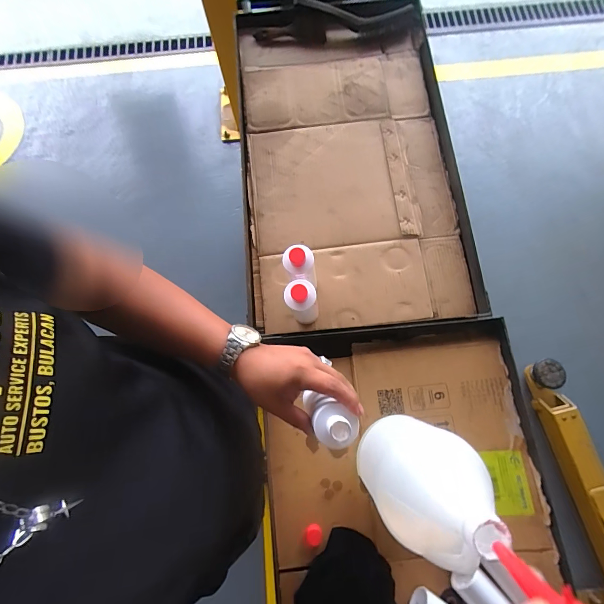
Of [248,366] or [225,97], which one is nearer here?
[248,366]

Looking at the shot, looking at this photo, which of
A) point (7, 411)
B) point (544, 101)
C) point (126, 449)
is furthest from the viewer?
point (544, 101)

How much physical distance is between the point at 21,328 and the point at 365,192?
0.624 metres

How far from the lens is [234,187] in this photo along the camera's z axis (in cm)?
166.9

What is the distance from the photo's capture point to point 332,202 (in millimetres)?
679

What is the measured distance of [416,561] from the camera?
531 millimetres

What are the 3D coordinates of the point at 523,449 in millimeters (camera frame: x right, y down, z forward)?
(385, 257, 558)

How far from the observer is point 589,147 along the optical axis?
161.6 cm

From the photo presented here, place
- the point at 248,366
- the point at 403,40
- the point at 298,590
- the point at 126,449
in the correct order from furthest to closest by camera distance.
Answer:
the point at 403,40
the point at 298,590
the point at 248,366
the point at 126,449

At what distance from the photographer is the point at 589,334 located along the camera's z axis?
1.694 meters

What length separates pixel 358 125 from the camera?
2.433 ft

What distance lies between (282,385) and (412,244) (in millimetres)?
450

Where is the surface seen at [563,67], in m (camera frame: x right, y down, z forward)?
(1.452, -1.299, 1.780)

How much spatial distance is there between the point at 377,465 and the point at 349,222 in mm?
458

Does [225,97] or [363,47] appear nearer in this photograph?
[363,47]

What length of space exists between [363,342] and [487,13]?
7.961 feet

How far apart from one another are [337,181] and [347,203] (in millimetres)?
55

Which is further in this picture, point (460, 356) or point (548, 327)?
point (548, 327)

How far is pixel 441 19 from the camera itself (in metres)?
1.952

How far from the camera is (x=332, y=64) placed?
795mm

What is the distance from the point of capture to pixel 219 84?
187.8 centimetres

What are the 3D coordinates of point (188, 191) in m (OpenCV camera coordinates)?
(-0.651, -0.630, 1.833)

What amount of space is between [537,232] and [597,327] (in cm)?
58.6
